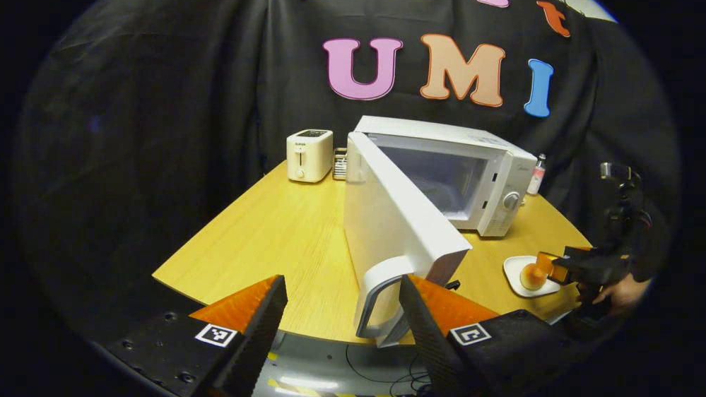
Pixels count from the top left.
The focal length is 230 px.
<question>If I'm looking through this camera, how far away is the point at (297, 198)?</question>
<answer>Around 623 mm.</answer>
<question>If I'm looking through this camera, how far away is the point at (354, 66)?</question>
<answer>Around 729 mm.</answer>
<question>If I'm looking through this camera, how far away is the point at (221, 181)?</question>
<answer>Around 751 mm.</answer>
